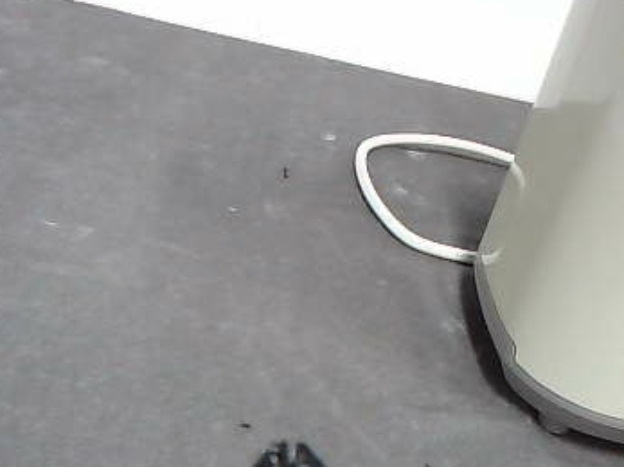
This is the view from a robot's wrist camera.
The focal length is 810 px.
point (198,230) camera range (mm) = 434
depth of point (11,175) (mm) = 441
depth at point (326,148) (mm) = 573
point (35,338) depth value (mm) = 326
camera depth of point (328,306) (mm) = 397
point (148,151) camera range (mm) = 507
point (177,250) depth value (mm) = 411
